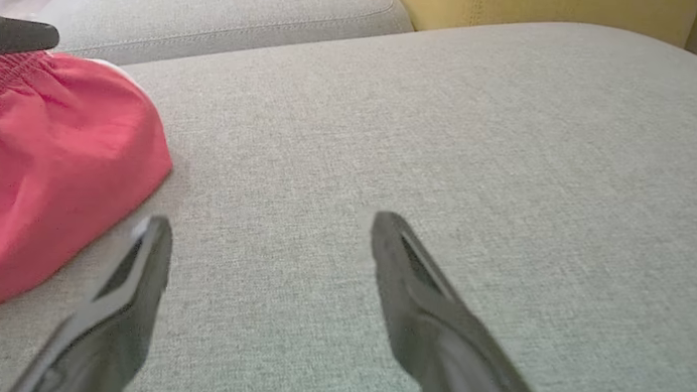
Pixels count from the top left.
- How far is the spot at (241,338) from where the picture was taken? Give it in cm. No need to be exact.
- about 18 cm
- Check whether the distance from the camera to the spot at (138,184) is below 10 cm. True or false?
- false
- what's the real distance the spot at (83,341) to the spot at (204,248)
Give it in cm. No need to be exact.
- about 15 cm
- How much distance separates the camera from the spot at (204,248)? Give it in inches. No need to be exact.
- about 8 in
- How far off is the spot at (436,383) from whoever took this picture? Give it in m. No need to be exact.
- about 0.08 m
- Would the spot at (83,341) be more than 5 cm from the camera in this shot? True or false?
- true
